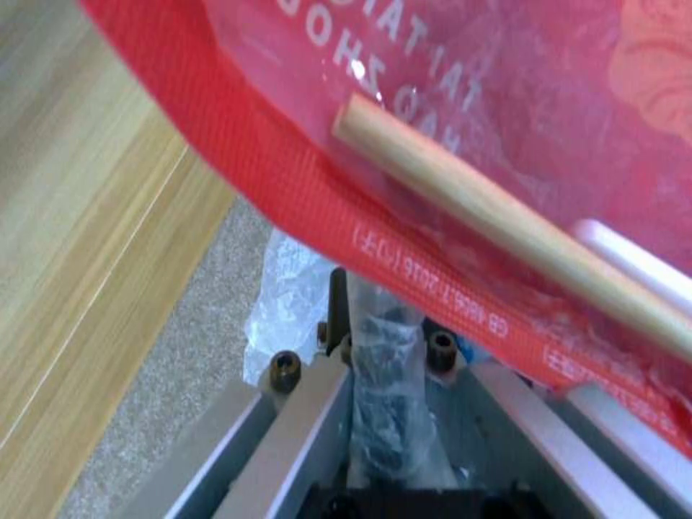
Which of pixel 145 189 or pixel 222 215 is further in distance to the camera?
pixel 222 215

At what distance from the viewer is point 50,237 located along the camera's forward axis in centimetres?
32.4

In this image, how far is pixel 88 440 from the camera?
0.335 meters

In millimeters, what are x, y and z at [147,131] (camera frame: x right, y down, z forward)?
(-198, -99, 352)

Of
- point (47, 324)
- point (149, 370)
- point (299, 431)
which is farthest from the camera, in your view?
point (149, 370)

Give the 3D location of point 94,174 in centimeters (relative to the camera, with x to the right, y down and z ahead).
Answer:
(-24.7, -6.5, 34.3)

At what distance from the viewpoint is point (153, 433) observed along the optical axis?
1.112 ft

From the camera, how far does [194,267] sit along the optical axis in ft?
1.279

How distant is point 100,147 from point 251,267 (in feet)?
0.578

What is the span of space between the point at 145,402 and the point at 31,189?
0.651ft

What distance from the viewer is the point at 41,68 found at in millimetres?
413

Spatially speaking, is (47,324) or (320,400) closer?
(320,400)

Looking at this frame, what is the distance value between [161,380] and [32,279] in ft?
0.427

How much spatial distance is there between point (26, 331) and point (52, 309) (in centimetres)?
2.3

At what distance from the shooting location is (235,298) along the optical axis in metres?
0.374

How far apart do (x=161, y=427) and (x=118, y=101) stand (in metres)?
0.260

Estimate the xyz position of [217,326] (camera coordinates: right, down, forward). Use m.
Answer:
(-0.132, 0.051, 0.366)

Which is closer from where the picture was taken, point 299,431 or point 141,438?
point 299,431

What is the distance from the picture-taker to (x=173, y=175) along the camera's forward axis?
339mm

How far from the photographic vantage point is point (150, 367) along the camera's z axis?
0.362 meters

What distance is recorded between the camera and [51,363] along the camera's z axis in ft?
0.928

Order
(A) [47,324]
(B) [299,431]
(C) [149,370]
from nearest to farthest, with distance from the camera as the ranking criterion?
(B) [299,431], (A) [47,324], (C) [149,370]
